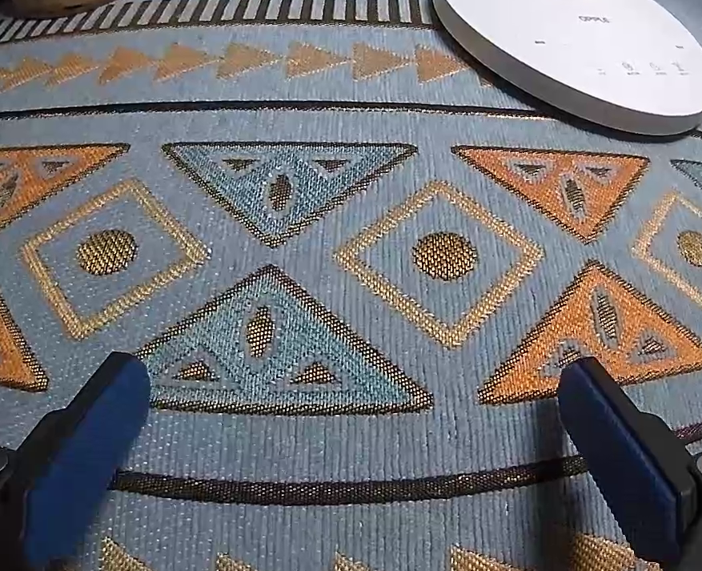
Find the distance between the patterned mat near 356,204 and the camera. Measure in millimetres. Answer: Maybe 150 mm.
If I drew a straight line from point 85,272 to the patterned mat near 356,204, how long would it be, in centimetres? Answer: ~8.6 cm
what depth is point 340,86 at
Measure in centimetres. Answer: It's roughly 17.8 cm from the lens.
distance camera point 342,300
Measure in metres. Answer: About 0.133 m.
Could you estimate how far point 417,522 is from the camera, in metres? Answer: It's roughly 0.106 m from the lens.
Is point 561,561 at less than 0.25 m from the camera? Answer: yes
